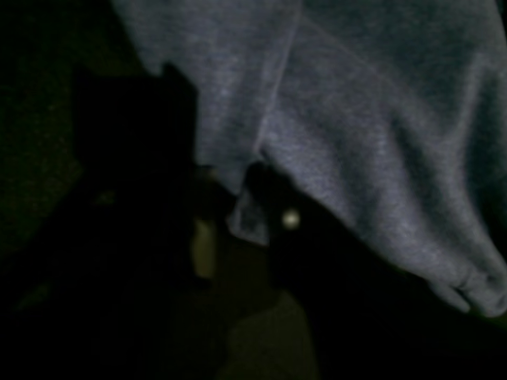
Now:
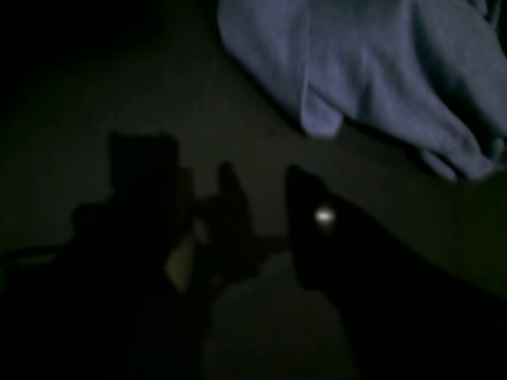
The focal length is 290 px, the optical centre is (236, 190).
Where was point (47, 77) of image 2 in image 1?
out of view
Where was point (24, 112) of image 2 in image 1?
out of view
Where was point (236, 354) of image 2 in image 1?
out of view
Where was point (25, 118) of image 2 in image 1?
out of view
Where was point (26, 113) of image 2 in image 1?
out of view
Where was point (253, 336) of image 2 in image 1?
out of view
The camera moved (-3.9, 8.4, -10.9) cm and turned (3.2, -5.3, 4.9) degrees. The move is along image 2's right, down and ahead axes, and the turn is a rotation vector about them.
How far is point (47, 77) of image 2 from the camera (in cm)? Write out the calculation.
Match in image 1: out of view, so can't triangulate
Depth ≈ 16.8 cm
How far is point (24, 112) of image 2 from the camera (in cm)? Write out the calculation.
Match in image 1: out of view, so can't triangulate
Depth ≈ 16.4 cm
